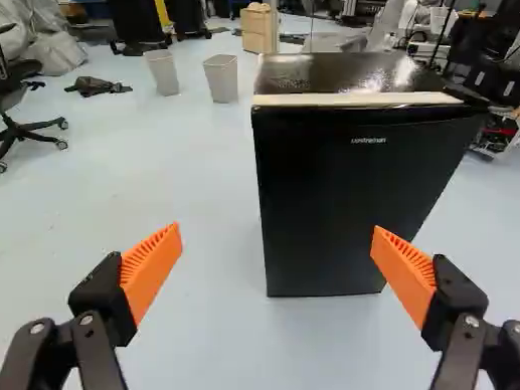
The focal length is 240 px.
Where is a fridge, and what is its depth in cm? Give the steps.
Location: (350, 199)
Edges: (257, 177), (456, 169)
Span in the image = √((456 − 257)² + (177 − 169)²) = 199 px
True span ≈ 46.2 cm
Distance = focal length × true span / span in the image = 240 × 46.2 / 199 = 55.7 cm
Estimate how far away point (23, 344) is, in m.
0.090
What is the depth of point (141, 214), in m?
1.290
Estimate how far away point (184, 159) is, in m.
1.669
